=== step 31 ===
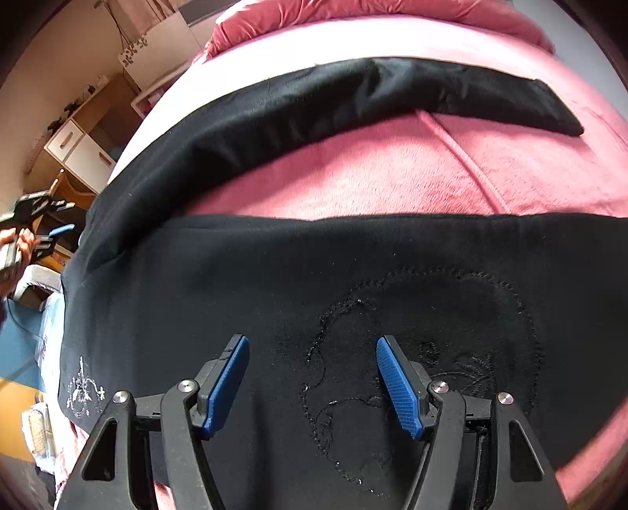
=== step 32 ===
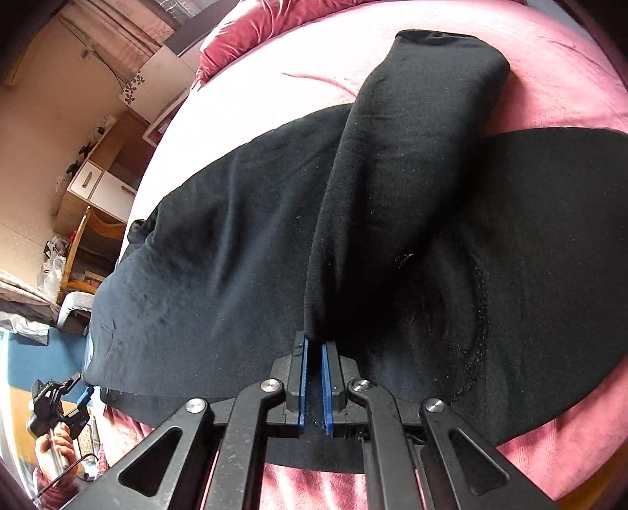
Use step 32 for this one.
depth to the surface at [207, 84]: 63.3 centimeters
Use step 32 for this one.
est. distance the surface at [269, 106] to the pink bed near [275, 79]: 11.5 centimeters
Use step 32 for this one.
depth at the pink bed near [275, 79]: 30.9 centimeters
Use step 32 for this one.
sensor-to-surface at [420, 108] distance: 10.2 centimeters
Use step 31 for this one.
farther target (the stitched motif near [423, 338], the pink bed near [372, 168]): The pink bed
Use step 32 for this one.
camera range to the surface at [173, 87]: 110.7 centimeters
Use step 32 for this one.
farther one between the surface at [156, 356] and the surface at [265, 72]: The surface at [265, 72]
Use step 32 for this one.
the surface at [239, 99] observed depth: 34.5 centimeters
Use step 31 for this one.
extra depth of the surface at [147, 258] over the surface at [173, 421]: 14.1 centimeters
